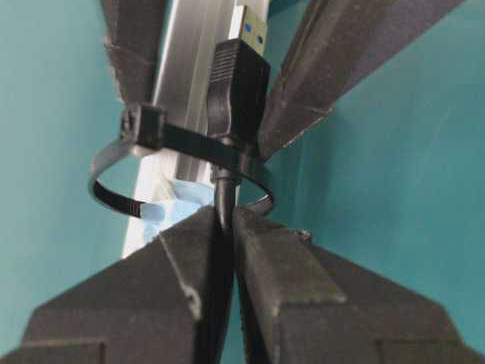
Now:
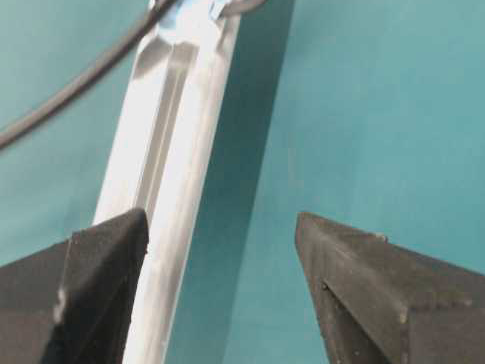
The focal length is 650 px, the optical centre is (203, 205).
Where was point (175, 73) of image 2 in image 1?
hidden
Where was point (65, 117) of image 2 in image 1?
hidden
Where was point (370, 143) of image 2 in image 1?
hidden
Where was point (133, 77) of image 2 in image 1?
hidden
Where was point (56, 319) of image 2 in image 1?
on the gripper
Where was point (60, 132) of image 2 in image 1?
hidden
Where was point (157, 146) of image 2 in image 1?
out of view
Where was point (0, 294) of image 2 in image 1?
on the gripper
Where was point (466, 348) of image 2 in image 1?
on the gripper
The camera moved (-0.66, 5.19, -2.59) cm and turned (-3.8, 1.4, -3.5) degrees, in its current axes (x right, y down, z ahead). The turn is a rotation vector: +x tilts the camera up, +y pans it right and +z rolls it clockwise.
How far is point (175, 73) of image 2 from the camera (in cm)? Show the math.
Same point in image 1: hidden, so can't triangulate
Depth by eye ≈ 20.4 cm
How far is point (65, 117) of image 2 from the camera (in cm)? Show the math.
Same point in image 1: hidden, so can't triangulate
Depth by eye ≈ 22.0 cm
